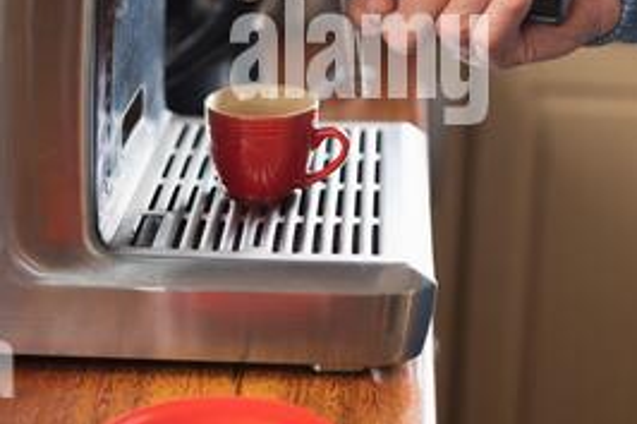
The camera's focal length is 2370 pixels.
how far away is the red espresso cup at (267,140) from the camera in this shot
Answer:
About 1.42 m
I'm checking: the drip tray at (281,228) further than 0.73 m from the camera? (Y/N)
Answer:
Y
how far away is the drip tray at (281,228) from the point at (358,185)
Answer:
About 0.09 m
For the point at (267,331) and the point at (350,159), whose distance to the camera is larger?
Answer:
The point at (350,159)
So how far away from us is the point at (358,185) in this picture?
Answer:
About 1.47 m
Check: the point at (207,188) nearer than 0.64 m to camera? (Y/N)
Answer:
N
Could you work out the distance between the red espresso cup at (267,140) and the point at (350,159)?
Answer:
About 0.12 m
